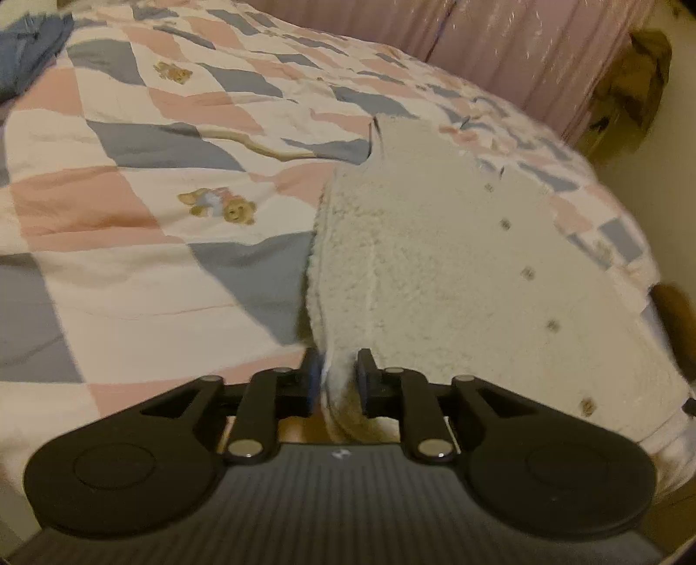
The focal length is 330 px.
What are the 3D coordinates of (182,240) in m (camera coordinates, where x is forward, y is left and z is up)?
(0.244, 0.130, 0.031)

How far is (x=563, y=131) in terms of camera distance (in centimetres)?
163.4

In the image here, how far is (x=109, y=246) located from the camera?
212 millimetres

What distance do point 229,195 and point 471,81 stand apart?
6.185 feet

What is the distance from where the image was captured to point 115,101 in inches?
12.48

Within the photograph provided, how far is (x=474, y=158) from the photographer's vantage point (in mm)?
550

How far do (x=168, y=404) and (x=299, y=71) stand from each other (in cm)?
71.5

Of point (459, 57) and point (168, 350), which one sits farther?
point (459, 57)

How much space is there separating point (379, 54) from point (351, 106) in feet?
2.062

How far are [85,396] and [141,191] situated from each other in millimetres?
198

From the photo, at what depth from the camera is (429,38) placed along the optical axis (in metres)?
1.413

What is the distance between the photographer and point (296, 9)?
4.434ft

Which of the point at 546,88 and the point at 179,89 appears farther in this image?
the point at 546,88

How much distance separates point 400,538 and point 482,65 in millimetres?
2090

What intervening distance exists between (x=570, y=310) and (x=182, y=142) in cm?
49.4

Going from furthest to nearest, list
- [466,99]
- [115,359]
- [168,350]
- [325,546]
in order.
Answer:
[466,99] → [168,350] → [115,359] → [325,546]

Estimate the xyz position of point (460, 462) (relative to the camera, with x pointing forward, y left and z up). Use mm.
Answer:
(56, -25, -39)

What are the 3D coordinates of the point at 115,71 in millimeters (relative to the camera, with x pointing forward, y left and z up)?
(337, 355, 325)

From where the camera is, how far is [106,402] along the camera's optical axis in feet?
0.442

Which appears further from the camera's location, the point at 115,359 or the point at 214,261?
the point at 214,261

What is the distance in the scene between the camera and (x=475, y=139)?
657 mm

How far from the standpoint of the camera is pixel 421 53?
4.877ft

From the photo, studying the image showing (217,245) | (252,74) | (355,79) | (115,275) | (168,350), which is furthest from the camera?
(355,79)
